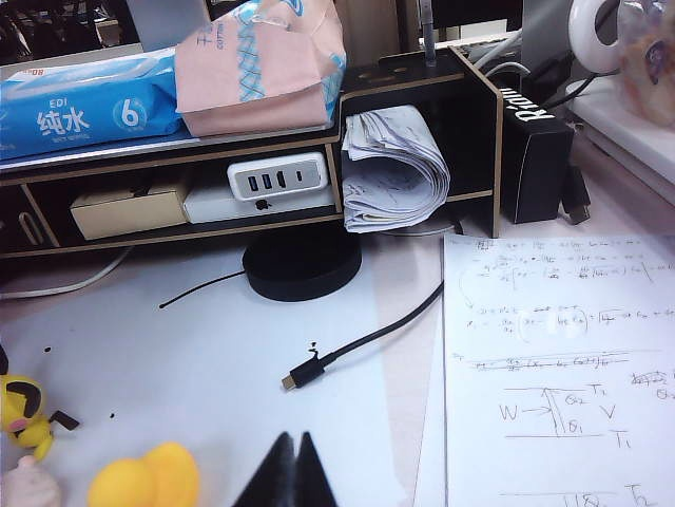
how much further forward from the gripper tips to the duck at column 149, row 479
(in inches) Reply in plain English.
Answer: The gripper's remaining advance to be level with the duck at column 149, row 479 is 2.7 inches.
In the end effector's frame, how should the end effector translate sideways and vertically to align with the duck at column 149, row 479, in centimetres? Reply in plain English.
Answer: The alignment correction needed for the duck at column 149, row 479 in the tool frame is 8.0 centimetres to the left and 12.0 centimetres down.
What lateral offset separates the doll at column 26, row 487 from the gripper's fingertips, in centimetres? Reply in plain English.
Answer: Seen from the wrist camera, the doll at column 26, row 487 is offset from the fingertips by 14.5 centimetres to the left.
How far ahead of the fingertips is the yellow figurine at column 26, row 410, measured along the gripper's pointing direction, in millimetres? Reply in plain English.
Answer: Measured along the approach axis, the fingertips are short of the yellow figurine at column 26, row 410 by 109 millimetres.
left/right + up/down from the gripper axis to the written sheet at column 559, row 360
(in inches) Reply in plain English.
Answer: To center the written sheet at column 559, row 360 on the tool axis, the gripper moves 5.2 inches to the right and 4.7 inches down.
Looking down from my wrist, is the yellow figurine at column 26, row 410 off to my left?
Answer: yes
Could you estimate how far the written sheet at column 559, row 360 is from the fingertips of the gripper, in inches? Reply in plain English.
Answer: The gap from the gripper tips to the written sheet at column 559, row 360 is around 9.1 inches.
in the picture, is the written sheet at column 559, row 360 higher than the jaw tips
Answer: Yes.
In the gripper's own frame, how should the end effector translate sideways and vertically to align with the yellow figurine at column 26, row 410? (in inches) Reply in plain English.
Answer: To center the yellow figurine at column 26, row 410 on the tool axis, the gripper moves 6.4 inches to the left and 4.9 inches down.
